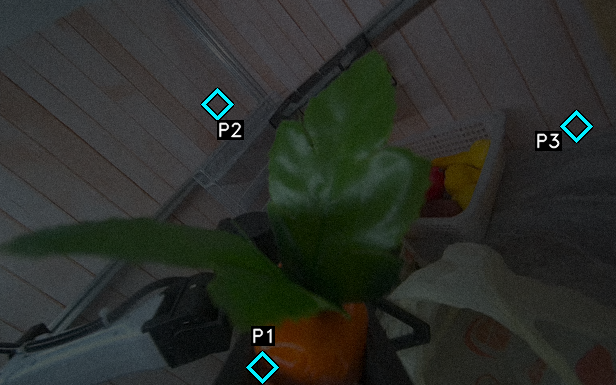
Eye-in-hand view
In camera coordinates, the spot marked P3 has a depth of fifty centimetres.
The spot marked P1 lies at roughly seven centimetres from the camera.
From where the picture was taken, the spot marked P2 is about eighty-four centimetres away.
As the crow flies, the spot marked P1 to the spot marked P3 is sixty-nine centimetres.
